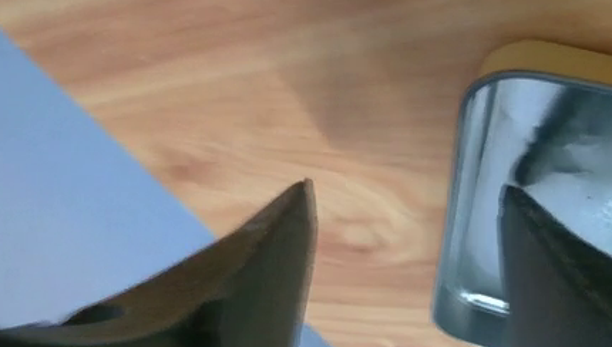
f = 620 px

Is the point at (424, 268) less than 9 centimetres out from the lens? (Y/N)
N.
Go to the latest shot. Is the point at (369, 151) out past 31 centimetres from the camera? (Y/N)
N.
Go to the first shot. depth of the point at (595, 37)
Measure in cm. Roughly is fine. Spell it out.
Ten centimetres.
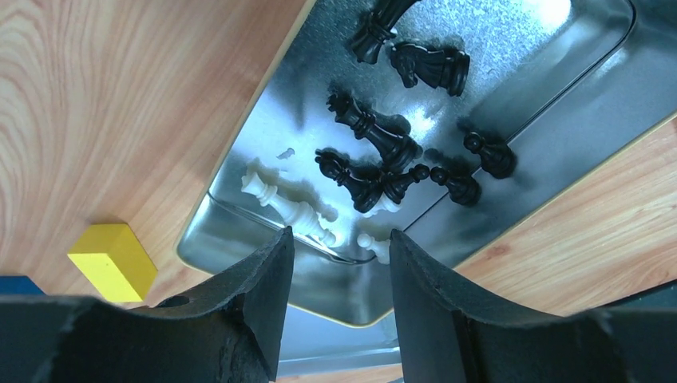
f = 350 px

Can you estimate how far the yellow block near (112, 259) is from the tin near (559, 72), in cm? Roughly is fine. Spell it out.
Twenty-five centimetres.
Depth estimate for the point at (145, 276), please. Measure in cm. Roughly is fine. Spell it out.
Twenty-three centimetres.
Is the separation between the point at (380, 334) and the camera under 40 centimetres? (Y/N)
Y.
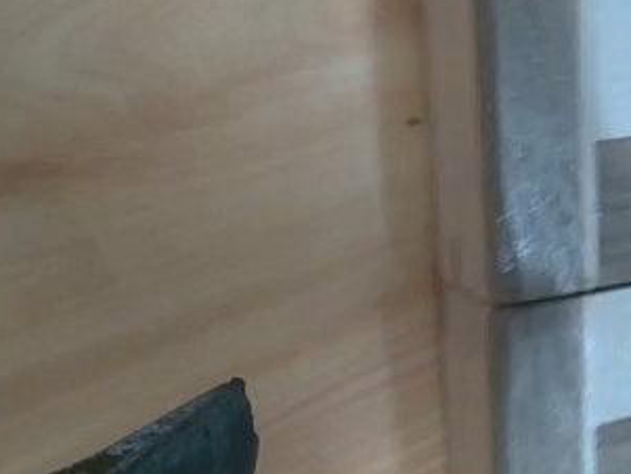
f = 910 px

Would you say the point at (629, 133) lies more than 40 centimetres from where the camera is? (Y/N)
N.
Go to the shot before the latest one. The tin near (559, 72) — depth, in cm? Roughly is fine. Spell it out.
Fifteen centimetres.
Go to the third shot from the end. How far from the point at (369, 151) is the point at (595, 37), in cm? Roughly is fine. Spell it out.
Seven centimetres.
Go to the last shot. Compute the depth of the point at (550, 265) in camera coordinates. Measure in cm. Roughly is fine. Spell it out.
Sixteen centimetres.
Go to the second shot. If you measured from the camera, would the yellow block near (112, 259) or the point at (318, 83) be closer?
The point at (318, 83).
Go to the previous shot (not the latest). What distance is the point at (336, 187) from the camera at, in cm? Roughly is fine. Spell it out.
Nineteen centimetres.
